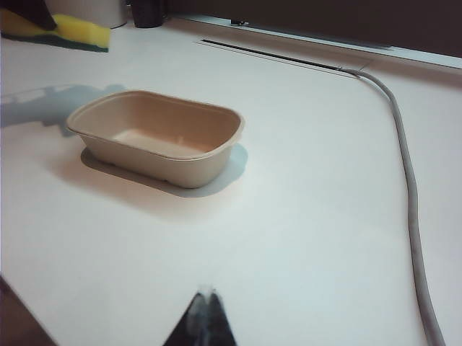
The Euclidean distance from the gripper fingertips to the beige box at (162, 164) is 22.1 cm.
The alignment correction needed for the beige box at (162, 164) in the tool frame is 6.2 cm left and 7.2 cm down.
